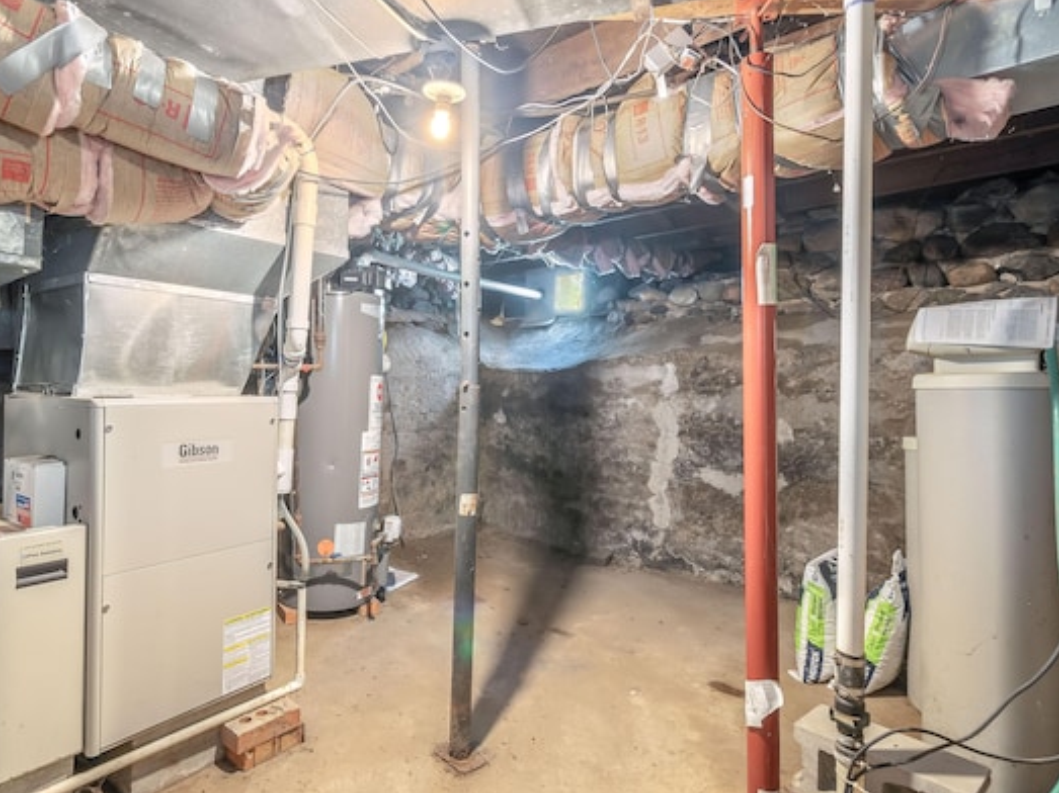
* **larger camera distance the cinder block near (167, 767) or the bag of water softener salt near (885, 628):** The bag of water softener salt.
